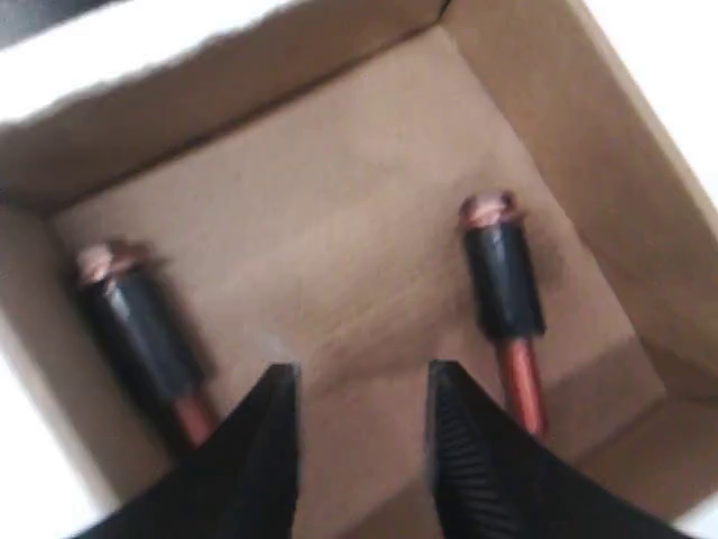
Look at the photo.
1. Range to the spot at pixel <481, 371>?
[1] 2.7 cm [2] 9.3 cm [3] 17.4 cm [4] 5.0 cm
3
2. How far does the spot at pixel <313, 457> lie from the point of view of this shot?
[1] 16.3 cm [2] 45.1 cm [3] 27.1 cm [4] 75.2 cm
1
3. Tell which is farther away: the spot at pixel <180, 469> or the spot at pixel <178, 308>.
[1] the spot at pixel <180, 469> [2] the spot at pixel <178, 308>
2
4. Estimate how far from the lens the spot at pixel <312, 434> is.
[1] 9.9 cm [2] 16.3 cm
2
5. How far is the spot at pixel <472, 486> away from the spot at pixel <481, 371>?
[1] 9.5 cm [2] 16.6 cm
1
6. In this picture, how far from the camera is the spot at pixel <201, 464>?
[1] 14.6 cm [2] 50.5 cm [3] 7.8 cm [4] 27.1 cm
3
